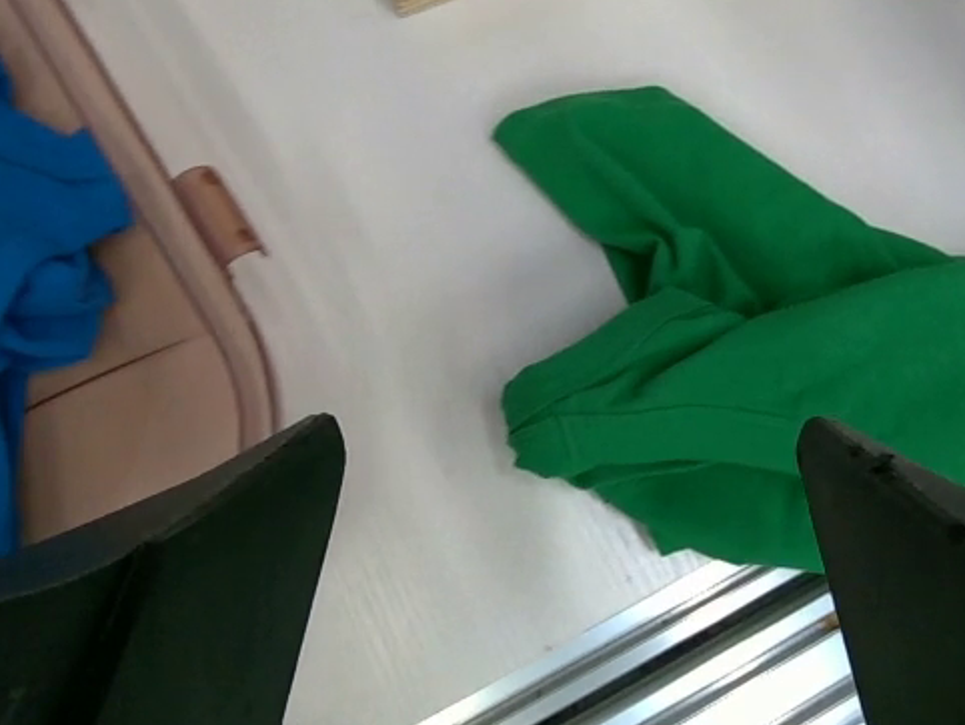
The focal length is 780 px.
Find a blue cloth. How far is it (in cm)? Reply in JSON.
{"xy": [31, 189], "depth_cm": 34.2}
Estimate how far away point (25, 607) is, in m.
0.066
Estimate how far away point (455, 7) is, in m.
0.411
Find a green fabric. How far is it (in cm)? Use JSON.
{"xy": [777, 313], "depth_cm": 34.2}
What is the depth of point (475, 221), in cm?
39.3
